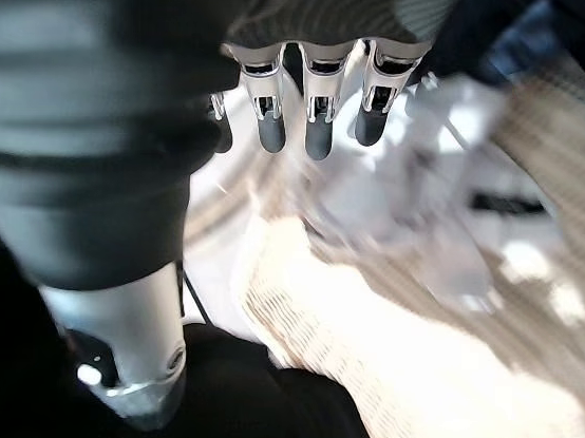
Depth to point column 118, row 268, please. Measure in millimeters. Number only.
62
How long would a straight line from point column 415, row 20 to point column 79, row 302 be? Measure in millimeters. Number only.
96
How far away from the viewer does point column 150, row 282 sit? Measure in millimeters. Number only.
68
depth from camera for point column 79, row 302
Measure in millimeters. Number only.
64
